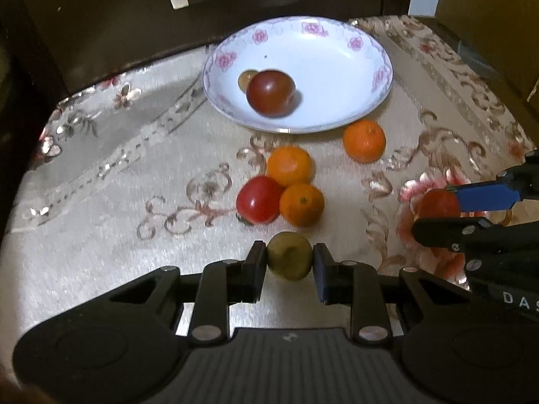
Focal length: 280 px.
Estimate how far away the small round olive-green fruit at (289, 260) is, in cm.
14.6
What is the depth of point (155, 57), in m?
0.302
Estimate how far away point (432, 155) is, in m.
0.228
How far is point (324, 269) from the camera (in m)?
0.111
